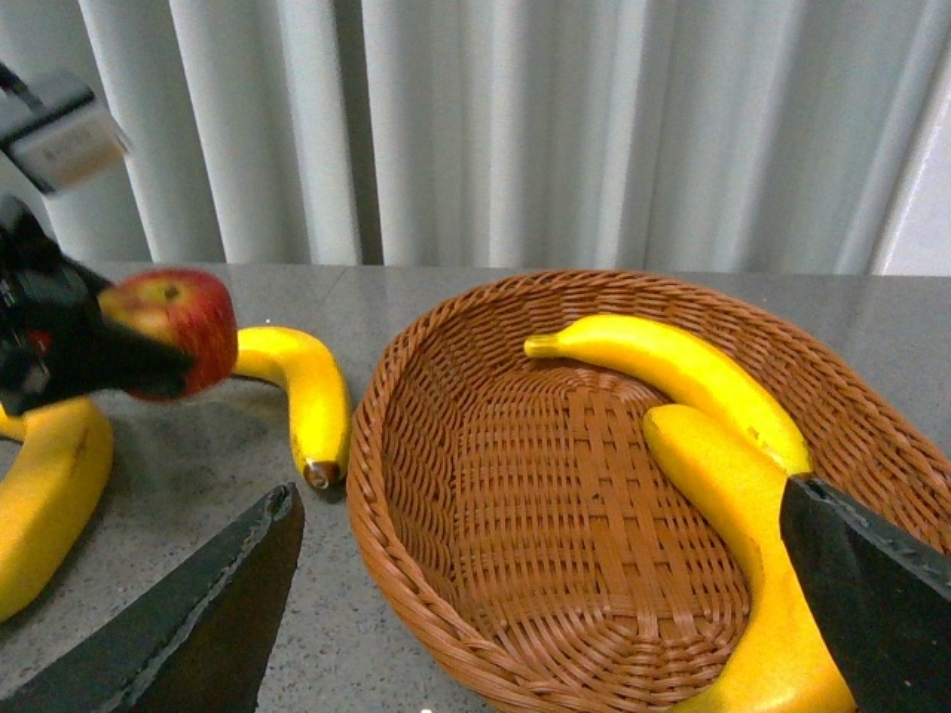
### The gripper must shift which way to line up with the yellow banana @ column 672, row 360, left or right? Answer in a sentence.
Measured against the claw, the yellow banana @ column 672, row 360 lies right.

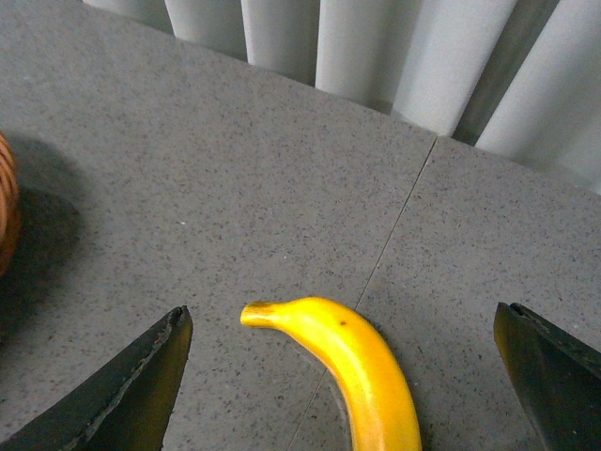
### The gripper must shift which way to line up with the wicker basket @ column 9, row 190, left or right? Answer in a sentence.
Measured against the claw, the wicker basket lies left.

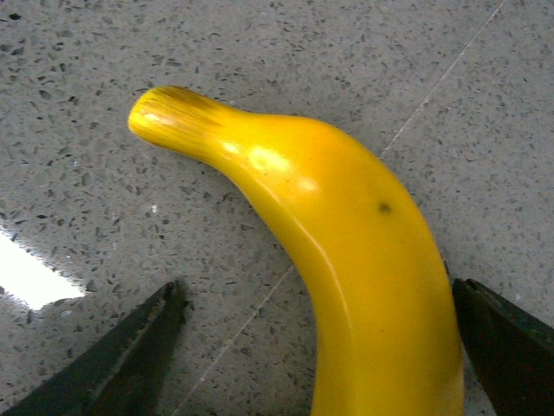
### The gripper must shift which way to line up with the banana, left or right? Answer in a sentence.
Measured against the claw, the banana lies right.

